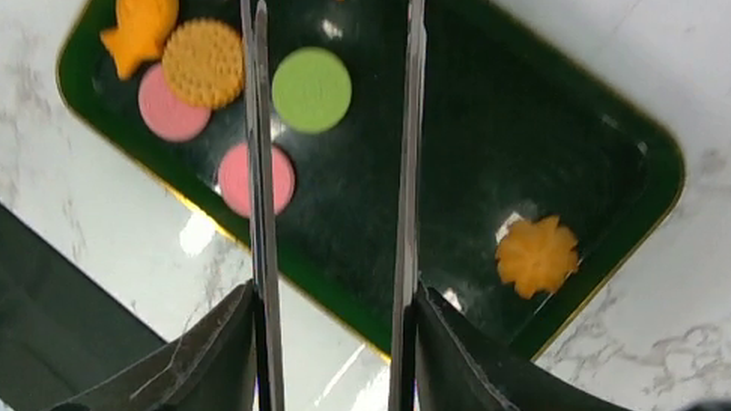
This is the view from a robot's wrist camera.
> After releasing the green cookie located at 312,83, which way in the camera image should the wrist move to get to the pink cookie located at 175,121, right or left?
left
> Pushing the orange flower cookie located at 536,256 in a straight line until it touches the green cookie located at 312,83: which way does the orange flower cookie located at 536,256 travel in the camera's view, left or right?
left
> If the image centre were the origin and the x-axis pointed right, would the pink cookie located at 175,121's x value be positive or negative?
negative
